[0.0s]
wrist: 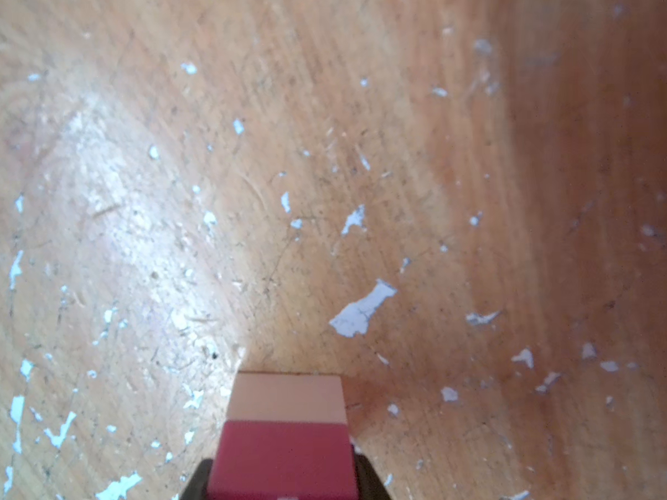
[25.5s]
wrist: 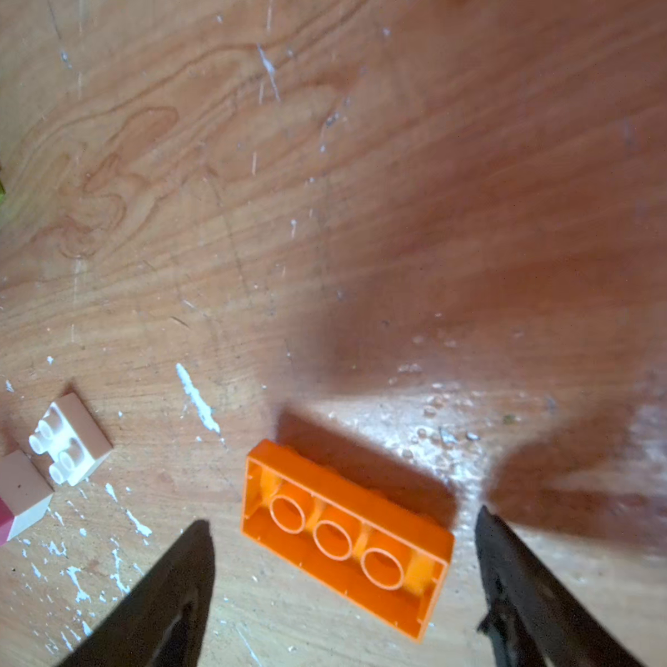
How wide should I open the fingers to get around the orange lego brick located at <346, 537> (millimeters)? 33 millimetres.
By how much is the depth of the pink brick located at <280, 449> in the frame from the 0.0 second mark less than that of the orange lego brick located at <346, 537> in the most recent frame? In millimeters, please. 26 millimetres.
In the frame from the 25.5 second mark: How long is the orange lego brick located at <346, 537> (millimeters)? 64 millimetres.
